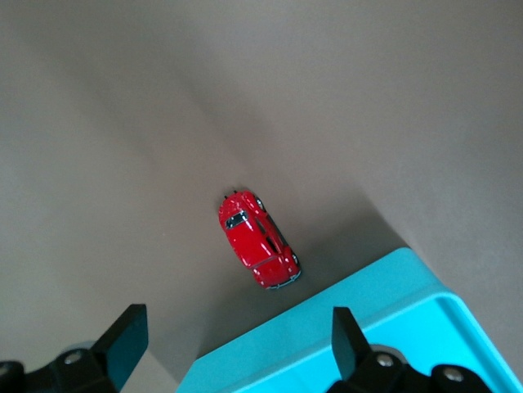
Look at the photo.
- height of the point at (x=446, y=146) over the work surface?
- Roughly 0 mm
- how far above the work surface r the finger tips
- Roughly 156 mm
